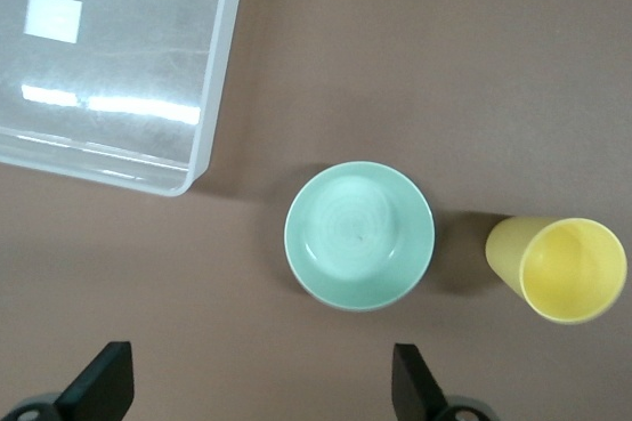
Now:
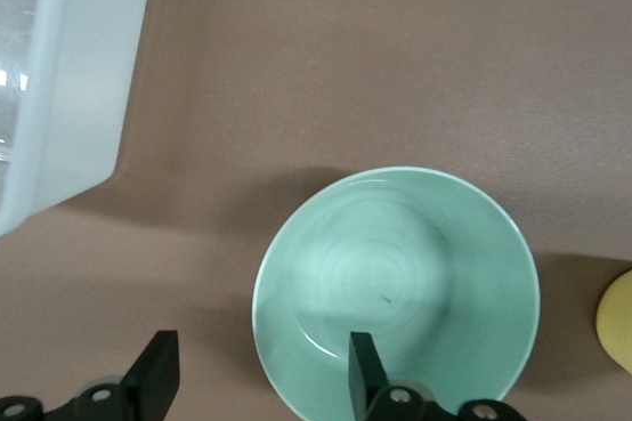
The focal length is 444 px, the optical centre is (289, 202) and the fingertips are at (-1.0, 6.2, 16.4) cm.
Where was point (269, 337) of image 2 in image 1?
[294, 256]
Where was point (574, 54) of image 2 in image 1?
[465, 95]
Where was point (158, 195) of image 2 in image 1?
[230, 180]
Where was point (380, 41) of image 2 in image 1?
[353, 93]
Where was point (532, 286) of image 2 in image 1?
[431, 225]
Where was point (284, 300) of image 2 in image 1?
[302, 238]
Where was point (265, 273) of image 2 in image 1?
[289, 221]
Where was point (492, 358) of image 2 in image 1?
[413, 266]
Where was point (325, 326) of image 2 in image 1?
[325, 253]
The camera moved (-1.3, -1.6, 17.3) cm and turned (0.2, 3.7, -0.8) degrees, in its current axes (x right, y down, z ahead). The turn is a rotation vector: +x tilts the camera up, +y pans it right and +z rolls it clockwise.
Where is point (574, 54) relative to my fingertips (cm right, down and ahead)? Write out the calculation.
Match in image 1: (465, 95)
Lens distortion: small
With the camera's turn undone = (465, 95) rotated by (-0.2, -3.7, 0.8) degrees = (434, 101)
Parallax in x = 434 − 574 = -140 px
Pixels from centre = 434 − 289 = 145 px
Depth = (focal length × move right − pixels from centre × move ahead) ÷ parallax = (444 × (-1.3) − 145 × 17.3) ÷ (-140) = (-577.2 − 2508.5) ÷ (-140) = -3085.7 ÷ (-140) = 22.0 cm
Right of the camera ≈ 14.2 cm
Down from the camera ≈ -7.5 cm
From the fingertips = (right, down, depth) − fingertips = (14.2, -7.5, 22.0) − (-1.0, 6.2, 16.4) = (15.2, -13.7, 5.6) cm
If I closed now, would that point be between the fingertips? no
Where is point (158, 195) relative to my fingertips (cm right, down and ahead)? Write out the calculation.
Match in image 1: (230, 180)
Lens distortion: small
With the camera's turn undone = (230, 180) rotated by (-0.2, -3.7, 0.8) degrees = (201, 180)
Parallax in x = 201 − 158 = 43 px
Pixels from centre = 201 − 289 = -88 px
Depth = (focal length × move right − pixels from centre × move ahead) ÷ parallax = (444 × (-1.3) − (-88) × 17.3) ÷ 43 = (-577.2 − (-1522.4)) ÷ 43 = 945.2 ÷ 43 = 22.0 cm
Right of the camera = (x − centre x) × depth ÷ focal length = (158 − 289) × 22.0 ÷ 444 = -6.5 cm
Down from the camera = (y − centre y) × depth ÷ focal length = (195 − 202) × 22.0 ÷ 444 = -0.3 cm
From the fingertips = (right, down, depth) − fingertips = (-6.5, -0.3, 22.0) − (-1.0, 6.2, 16.4) = (-5.5, -6.5, 5.6) cm
If I closed now, would that point be between the fingertips? no
